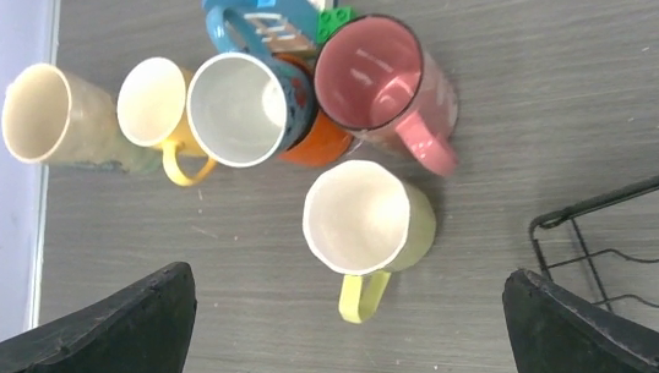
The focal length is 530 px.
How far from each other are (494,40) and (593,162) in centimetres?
13.7

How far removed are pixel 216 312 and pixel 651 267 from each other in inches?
15.92

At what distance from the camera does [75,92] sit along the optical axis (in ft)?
1.607

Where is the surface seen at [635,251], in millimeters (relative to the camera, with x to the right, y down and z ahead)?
(226, 48, 377)

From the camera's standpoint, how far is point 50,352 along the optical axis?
86 millimetres

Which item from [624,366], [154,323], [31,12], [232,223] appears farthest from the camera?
[31,12]

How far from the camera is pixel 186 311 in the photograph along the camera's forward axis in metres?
0.144

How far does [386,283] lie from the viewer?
0.429 m

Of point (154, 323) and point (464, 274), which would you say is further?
point (464, 274)

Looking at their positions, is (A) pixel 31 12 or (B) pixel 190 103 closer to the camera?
(B) pixel 190 103

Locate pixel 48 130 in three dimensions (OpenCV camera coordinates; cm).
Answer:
(-26.7, -5.3, 52.2)

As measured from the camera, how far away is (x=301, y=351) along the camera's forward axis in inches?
19.84

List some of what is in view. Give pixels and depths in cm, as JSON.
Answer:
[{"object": "small yellow mug", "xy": [153, 104], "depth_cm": 49.6}, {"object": "pink mug", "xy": [379, 82], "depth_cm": 48.6}, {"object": "white-lined mug", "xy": [237, 108], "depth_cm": 41.4}, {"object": "lime mug", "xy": [365, 219], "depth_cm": 38.1}, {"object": "cream mug", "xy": [48, 119], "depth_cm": 52.2}]

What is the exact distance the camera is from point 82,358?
0.294 feet

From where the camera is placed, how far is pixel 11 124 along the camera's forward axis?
51.4 cm

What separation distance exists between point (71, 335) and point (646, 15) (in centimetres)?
46.6

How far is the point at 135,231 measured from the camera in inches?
24.31
